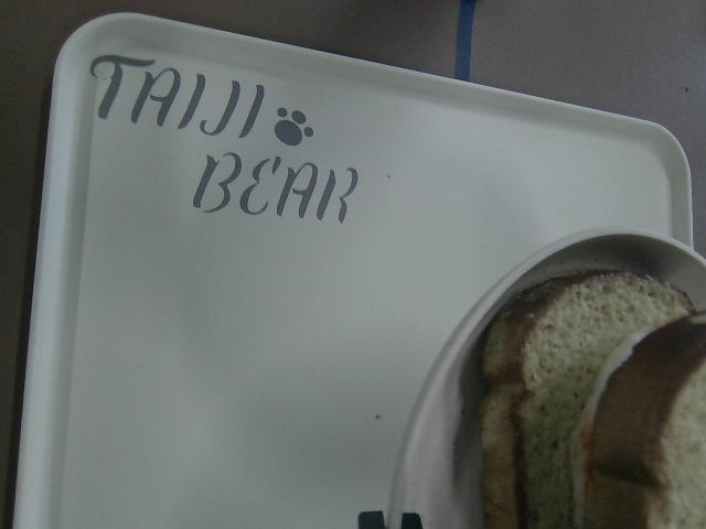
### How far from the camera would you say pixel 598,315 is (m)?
0.172 m

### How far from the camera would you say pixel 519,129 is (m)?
0.316 m

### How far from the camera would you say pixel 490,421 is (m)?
0.166 m

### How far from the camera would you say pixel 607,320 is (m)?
0.172 m

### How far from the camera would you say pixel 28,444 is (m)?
0.217 m

